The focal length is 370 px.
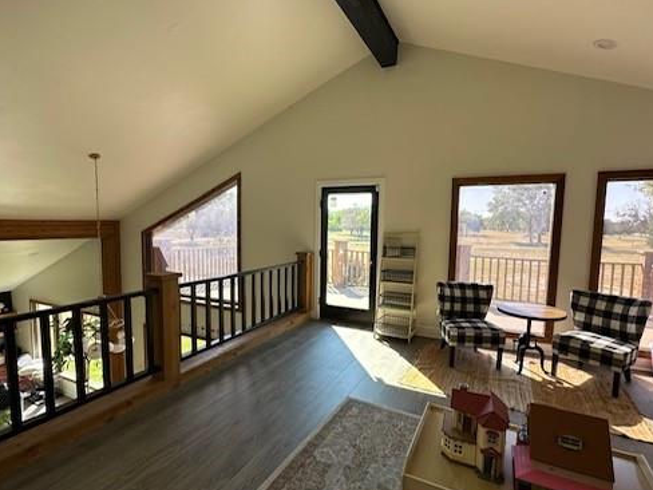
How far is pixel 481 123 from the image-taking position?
159 inches

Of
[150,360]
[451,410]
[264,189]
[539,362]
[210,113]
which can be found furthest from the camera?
[264,189]

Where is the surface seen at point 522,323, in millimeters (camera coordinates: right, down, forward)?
(2174, 879, 4174)

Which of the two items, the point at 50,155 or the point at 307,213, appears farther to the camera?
the point at 307,213

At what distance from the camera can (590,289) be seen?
3712 millimetres

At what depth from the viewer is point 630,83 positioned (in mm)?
3449

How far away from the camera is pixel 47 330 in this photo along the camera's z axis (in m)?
2.13

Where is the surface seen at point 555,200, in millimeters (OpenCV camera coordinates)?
(2299, -443, 3807)

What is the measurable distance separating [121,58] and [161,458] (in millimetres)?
2998

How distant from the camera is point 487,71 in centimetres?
399

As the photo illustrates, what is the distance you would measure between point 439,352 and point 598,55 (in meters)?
2.94

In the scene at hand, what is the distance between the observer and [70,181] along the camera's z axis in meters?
4.44

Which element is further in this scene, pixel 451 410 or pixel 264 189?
pixel 264 189

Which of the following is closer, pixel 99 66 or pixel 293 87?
pixel 99 66

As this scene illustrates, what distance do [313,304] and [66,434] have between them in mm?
3243

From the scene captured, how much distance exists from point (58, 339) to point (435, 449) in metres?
3.72

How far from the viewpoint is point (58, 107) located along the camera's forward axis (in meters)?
3.23

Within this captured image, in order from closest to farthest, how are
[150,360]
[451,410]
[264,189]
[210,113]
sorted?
[451,410]
[150,360]
[210,113]
[264,189]

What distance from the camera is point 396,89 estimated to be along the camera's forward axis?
174 inches

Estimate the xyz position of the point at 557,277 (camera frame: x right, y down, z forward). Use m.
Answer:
(2.35, 0.34, 3.86)

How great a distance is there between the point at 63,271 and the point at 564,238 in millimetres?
7832

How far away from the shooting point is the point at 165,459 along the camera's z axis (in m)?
2.03

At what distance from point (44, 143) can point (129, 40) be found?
152 centimetres
